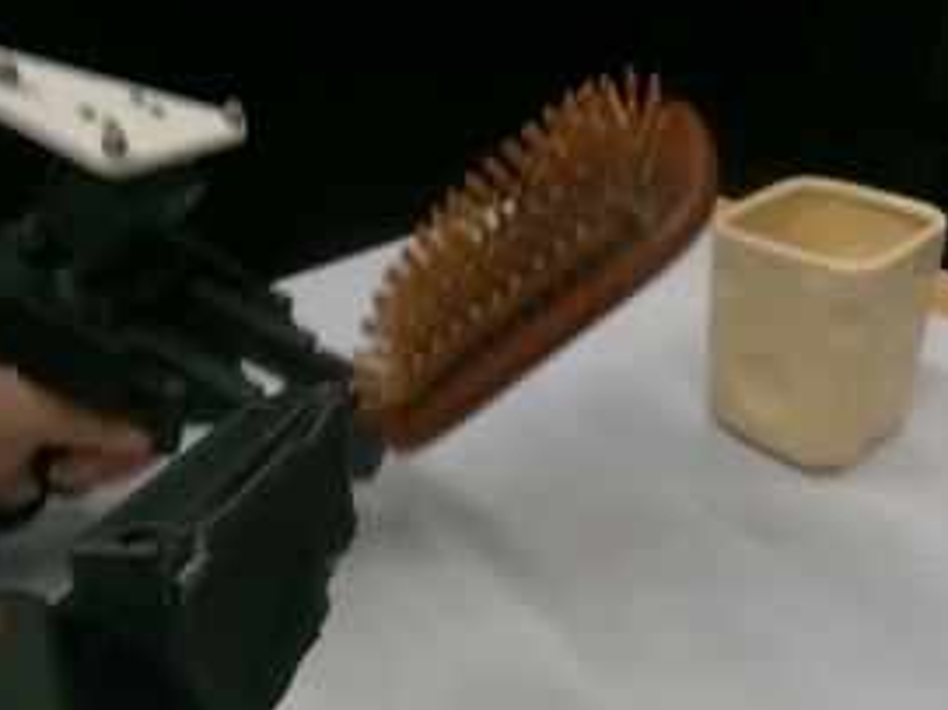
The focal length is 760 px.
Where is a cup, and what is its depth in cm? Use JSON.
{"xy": [823, 267], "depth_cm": 29.6}
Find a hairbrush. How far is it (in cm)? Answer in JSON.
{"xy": [578, 211], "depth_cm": 19.6}
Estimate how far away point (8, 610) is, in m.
0.059
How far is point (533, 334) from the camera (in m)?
0.202
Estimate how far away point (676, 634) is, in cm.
28.8
